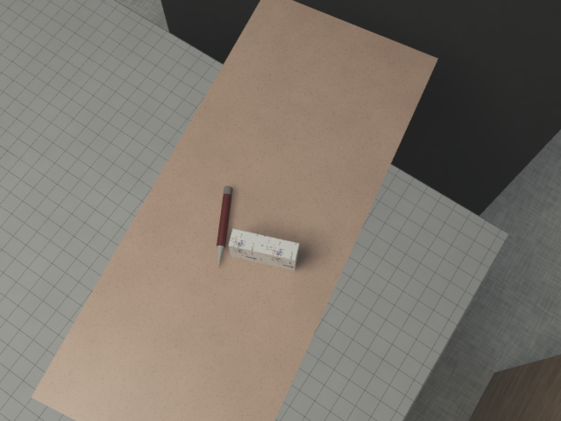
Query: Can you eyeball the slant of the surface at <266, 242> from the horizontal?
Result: 0 deg
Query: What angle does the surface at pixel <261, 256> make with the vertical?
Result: 1 deg
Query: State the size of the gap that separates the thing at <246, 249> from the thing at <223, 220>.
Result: 10 mm
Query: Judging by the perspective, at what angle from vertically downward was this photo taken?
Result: 19 deg
